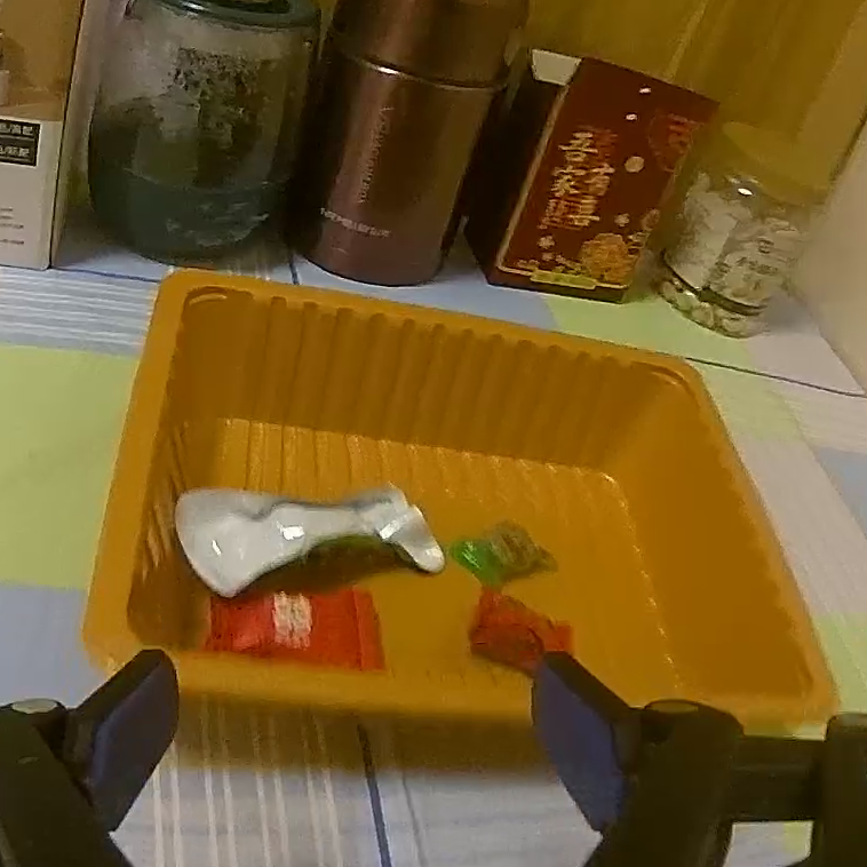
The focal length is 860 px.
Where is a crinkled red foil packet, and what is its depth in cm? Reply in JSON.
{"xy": [276, 626], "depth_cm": 29.7}
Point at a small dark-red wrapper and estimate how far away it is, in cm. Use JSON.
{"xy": [504, 631], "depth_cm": 33.5}
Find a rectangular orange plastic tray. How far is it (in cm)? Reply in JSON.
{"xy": [276, 389], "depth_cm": 40.2}
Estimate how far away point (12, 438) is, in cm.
35.9
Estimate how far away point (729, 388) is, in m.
0.55
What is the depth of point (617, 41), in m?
0.54
